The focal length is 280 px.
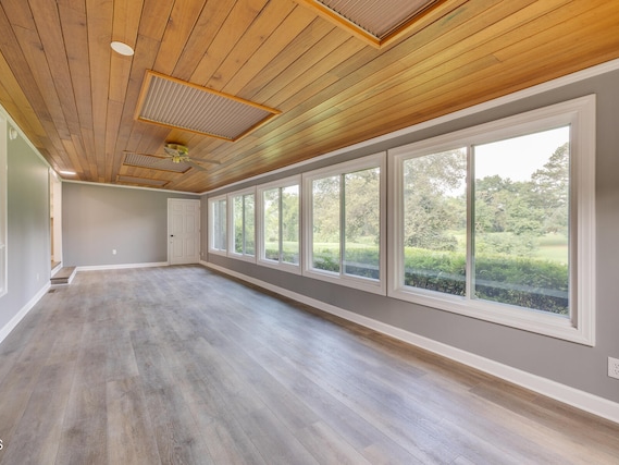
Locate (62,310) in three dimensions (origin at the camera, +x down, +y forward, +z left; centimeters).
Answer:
(113, 386, 358)

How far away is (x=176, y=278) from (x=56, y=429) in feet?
16.4

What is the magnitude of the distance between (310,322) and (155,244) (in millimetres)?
6479

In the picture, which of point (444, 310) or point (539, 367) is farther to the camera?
point (444, 310)

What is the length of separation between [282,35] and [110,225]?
796 centimetres

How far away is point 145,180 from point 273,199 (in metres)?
3.48

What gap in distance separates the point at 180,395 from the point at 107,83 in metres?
2.47

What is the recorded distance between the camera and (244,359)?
2.58 meters

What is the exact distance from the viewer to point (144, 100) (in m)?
2.35

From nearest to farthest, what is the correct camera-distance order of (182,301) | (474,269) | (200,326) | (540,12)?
1. (540,12)
2. (474,269)
3. (200,326)
4. (182,301)

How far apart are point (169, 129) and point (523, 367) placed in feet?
13.3

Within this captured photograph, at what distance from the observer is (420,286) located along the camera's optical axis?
3.14 metres

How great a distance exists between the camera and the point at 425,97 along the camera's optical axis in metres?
2.44

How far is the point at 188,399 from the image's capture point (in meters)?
1.97

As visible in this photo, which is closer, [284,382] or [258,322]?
[284,382]

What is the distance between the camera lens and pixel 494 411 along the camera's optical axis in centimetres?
199

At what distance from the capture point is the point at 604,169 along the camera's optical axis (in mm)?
1985

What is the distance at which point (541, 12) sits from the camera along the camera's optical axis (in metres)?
1.50

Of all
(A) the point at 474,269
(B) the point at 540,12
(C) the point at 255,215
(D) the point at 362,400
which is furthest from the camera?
(C) the point at 255,215

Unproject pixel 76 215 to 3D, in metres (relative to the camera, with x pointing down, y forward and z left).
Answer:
(-0.46, 7.00, 6.12)

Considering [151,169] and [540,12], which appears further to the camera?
[151,169]

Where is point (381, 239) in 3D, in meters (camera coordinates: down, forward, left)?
(0.08, 3.43, -0.85)

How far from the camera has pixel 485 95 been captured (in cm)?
242
